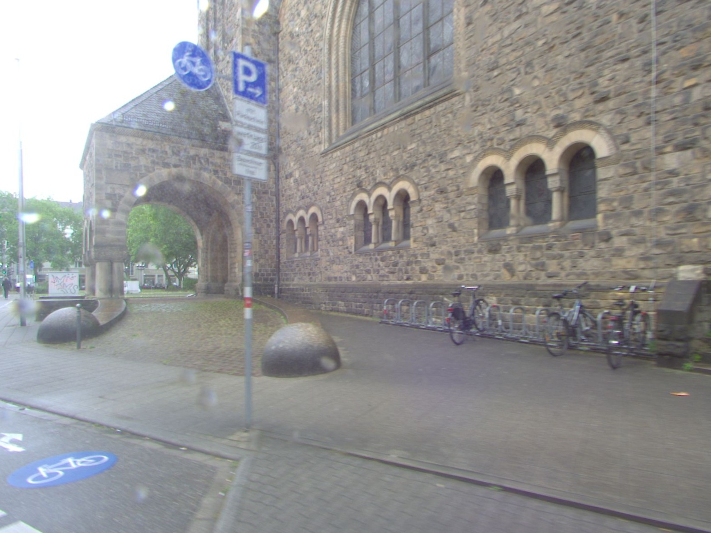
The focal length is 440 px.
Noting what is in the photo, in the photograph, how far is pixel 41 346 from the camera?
9.75 metres

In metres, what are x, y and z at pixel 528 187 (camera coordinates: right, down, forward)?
(3.96, -1.72, 10.07)

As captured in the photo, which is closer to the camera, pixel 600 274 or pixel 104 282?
pixel 600 274

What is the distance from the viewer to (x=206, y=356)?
8.35 m

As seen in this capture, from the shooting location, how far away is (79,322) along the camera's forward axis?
31.4ft

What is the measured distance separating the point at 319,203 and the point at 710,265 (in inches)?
497

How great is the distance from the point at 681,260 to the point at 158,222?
67.6 metres

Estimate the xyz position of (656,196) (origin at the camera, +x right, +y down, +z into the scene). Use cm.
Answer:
(510, -115, 745)

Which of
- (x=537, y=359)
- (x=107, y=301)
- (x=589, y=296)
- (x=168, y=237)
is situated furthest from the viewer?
(x=168, y=237)

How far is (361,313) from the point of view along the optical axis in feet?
47.2

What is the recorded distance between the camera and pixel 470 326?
9.12m

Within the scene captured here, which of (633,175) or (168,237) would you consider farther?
(168,237)

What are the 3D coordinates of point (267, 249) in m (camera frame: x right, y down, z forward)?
(-3.90, -0.74, 19.69)

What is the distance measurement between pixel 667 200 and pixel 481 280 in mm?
4126

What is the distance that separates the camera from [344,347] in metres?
8.81

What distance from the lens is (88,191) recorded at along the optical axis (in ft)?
65.8

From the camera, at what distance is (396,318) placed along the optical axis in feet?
42.0

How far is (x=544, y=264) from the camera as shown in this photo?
30.0ft

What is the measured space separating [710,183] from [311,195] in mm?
13065

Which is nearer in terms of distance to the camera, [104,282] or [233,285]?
[104,282]

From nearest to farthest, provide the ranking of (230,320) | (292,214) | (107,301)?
(230,320)
(107,301)
(292,214)

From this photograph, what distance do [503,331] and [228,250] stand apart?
16.9 metres

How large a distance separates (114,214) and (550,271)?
1492 cm
